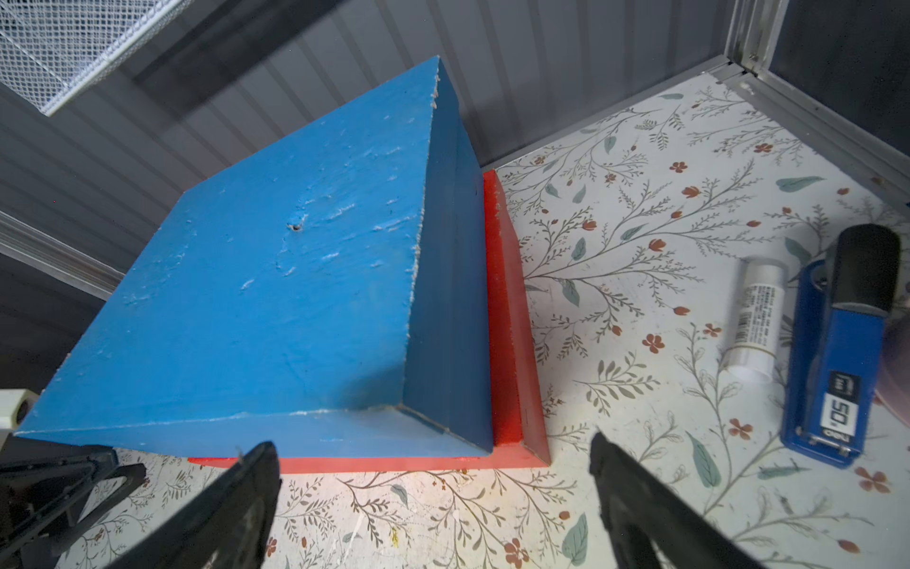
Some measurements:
To line the gripper up with the red shoebox, it needs to move 4.8 centimetres to the right.
The side of the gripper that the blue box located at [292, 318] is on is the left.
The separation between the fingertips and the white tube located at [747, 364] measures 27.5 centimetres.
The approach depth from the fingertips to the blue box is about 7.0 centimetres.
Moving straight along its axis, the tool tip reaches the level of the red shoebox after 7.6 centimetres.
